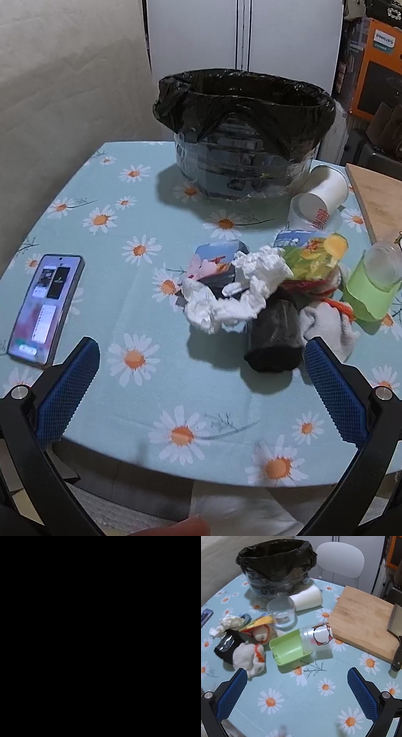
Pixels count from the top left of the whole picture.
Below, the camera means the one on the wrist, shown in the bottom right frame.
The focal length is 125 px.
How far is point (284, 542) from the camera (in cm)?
40.8
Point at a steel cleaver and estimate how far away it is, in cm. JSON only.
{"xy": [399, 621], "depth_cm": 31.0}
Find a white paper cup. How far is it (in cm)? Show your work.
Location: (308, 598)
Endpoints: (303, 588), (309, 608)
Apparent span = √((309 − 303)² + (608 − 588)²) = 21 px
True span ≈ 6.6 cm
Distance from the camera = focal length × true span ÷ apparent span = 125 × 6.6 ÷ 21 = 39.3 cm
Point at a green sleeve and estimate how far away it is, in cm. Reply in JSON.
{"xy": [296, 645], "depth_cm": 31.1}
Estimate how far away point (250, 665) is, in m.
0.272
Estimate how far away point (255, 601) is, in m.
0.454
